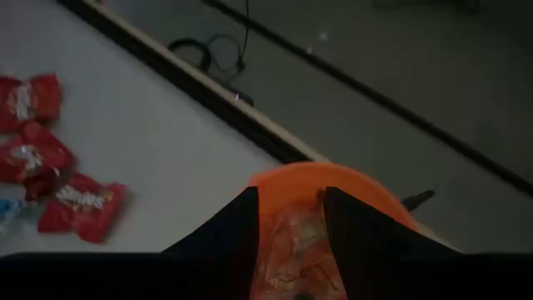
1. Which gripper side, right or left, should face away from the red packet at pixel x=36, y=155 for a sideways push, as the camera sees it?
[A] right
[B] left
[A]
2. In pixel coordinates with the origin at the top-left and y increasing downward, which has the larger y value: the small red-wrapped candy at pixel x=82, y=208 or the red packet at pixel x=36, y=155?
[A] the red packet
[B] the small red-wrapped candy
[B]
